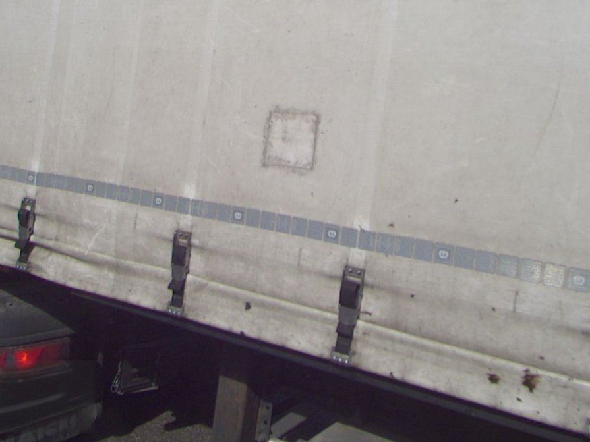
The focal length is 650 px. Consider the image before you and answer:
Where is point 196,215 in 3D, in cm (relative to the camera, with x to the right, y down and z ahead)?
(-32, -2, 207)

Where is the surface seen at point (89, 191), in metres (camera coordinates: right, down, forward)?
(-0.74, -0.10, 2.30)

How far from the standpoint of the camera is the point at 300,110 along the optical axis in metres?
1.96

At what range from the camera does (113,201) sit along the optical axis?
89.0 inches

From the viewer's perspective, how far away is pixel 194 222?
221 cm

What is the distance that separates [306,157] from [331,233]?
264 mm

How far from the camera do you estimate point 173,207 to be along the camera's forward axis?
2087mm

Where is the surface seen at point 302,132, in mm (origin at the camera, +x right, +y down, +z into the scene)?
(20, -261, 1956)

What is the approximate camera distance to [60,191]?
240 cm

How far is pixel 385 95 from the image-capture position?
184 cm

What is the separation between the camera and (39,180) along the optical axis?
276 centimetres

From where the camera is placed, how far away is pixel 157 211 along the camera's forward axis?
2202 millimetres

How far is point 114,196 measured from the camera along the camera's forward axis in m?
2.19
